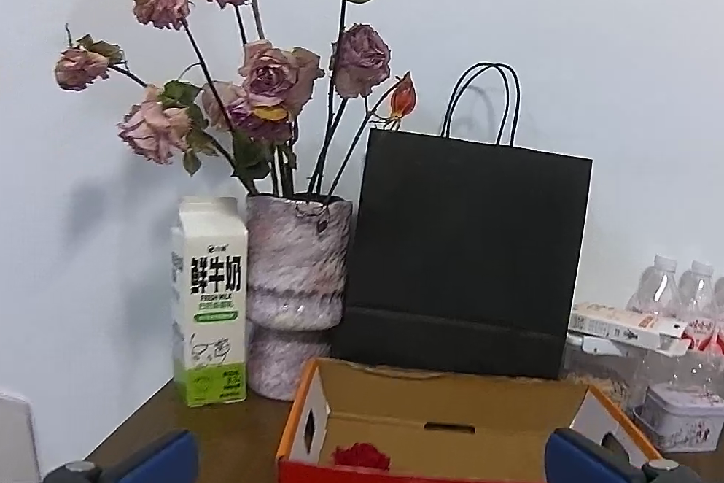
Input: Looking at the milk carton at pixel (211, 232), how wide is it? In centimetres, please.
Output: 8.0 cm
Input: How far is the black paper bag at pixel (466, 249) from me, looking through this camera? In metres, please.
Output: 0.587 m
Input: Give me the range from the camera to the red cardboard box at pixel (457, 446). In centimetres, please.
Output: 57.7 cm
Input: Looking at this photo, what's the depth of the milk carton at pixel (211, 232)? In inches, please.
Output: 22.1 in
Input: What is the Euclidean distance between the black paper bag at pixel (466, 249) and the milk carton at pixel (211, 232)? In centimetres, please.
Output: 27.6 cm
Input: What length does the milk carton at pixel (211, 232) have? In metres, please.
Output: 0.234 m
